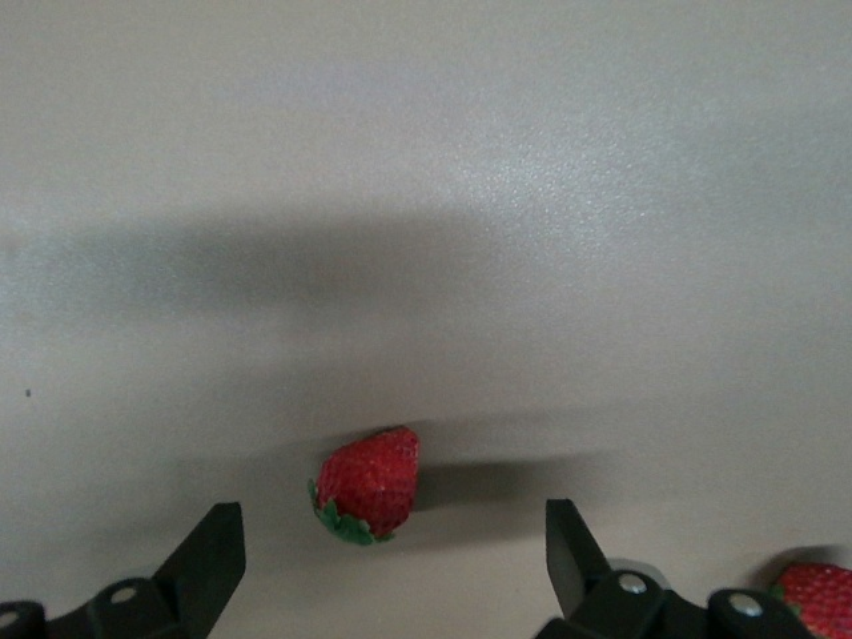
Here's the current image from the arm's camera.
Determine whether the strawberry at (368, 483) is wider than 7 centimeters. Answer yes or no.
no
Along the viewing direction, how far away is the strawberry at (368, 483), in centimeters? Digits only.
15.6
